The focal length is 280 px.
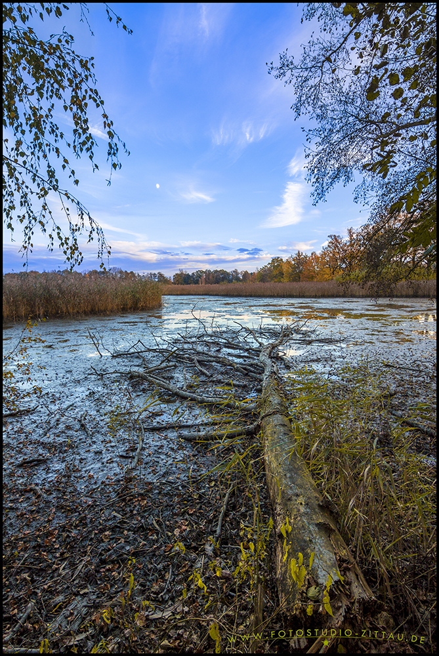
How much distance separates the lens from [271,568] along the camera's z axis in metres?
1.33

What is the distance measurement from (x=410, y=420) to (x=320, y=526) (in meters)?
1.96

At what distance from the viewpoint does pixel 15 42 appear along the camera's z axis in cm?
250

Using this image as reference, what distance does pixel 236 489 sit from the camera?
1.86 metres

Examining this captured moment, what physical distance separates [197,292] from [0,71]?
31.0m

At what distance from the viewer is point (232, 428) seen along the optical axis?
266 cm

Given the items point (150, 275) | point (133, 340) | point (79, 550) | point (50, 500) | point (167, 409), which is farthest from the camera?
point (150, 275)

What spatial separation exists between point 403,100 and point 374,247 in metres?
1.97

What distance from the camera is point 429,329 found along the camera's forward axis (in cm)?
745

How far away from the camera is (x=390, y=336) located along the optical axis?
21.6ft

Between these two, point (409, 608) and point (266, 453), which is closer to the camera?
point (409, 608)

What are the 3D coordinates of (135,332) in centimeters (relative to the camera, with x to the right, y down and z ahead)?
(-237, 12, 793)

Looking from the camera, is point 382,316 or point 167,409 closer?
point 167,409

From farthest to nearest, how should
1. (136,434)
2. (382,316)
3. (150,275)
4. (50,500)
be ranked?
(150,275) > (382,316) > (136,434) > (50,500)

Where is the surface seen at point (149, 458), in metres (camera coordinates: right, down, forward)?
(-0.57, 1.06, 2.29)

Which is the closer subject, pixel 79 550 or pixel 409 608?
pixel 409 608

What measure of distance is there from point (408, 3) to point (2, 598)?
12.9ft

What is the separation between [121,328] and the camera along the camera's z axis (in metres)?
8.60

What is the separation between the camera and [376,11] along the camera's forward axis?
82.2 inches

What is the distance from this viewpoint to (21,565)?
1.42 meters

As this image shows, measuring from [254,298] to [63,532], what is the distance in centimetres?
2334

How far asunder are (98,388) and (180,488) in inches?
92.8

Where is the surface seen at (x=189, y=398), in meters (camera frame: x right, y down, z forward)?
(-0.36, 0.85, 3.38)
